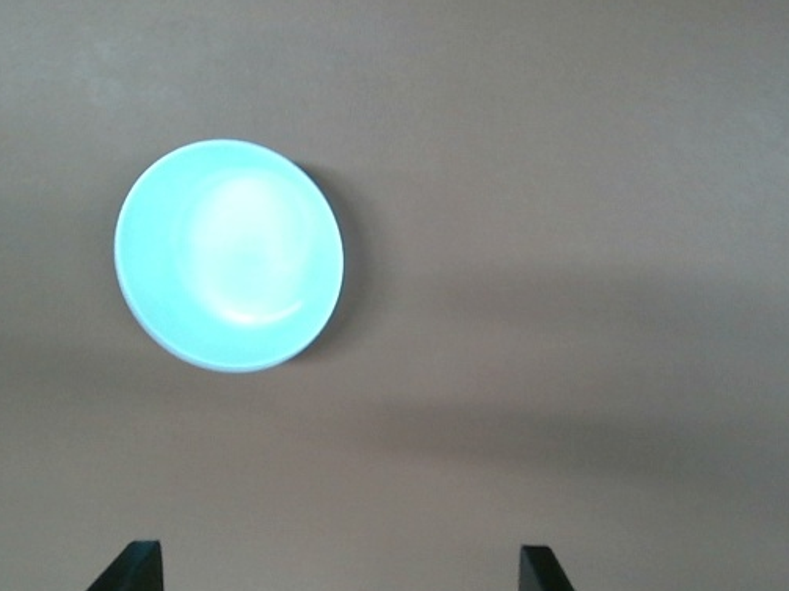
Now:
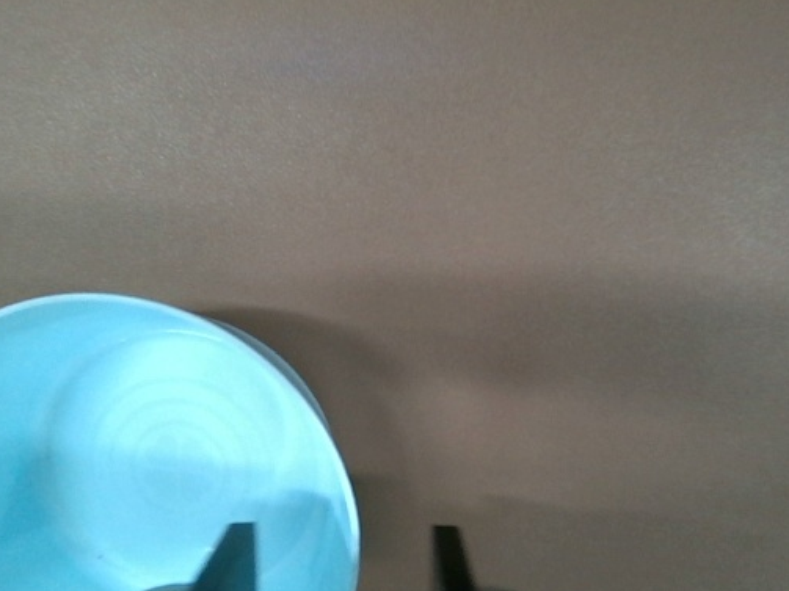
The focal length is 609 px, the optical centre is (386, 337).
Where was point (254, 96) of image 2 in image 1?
[282, 49]
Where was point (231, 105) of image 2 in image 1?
[270, 54]
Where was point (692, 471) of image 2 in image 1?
[515, 244]
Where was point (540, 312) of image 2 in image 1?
[432, 160]
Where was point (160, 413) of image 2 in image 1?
[237, 219]
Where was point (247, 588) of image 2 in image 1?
on the gripper
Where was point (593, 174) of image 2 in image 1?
[456, 86]
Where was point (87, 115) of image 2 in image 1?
[196, 61]
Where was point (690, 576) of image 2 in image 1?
[518, 302]
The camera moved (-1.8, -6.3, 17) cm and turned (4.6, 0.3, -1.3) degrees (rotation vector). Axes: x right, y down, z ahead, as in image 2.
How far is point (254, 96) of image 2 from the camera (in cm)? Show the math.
In image 1: (282, 49)
Lens distortion: small
Without the rotation = (282, 49) rotated by (-4.6, -0.3, 1.3) degrees = (288, 104)
Shift in x = 288 - 254 = 34 px
Pixels from centre = 288 - 386 = -98 px
Depth = (focal length * move right - pixels from centre * move ahead) / shift = (609 * (-1.8) - (-98) * 17) / 34 = (-1096.2 - (-1666)) / 34 = 569.8 / 34 = 16.8 cm
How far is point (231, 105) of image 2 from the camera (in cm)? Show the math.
In image 1: (270, 54)
Lens distortion: small
Without the rotation = (270, 54) rotated by (-4.6, -0.3, 1.3) degrees = (276, 109)
Shift in x = 276 - 231 = 45 px
Pixels from centre = 276 - 386 = -110 px
Depth = (focal length * move right - pixels from centre * move ahead) / shift = (609 * (-1.8) - (-110) * 17) / 45 = (-1096.2 - (-1870)) / 45 = 773.8 / 45 = 17.2 cm
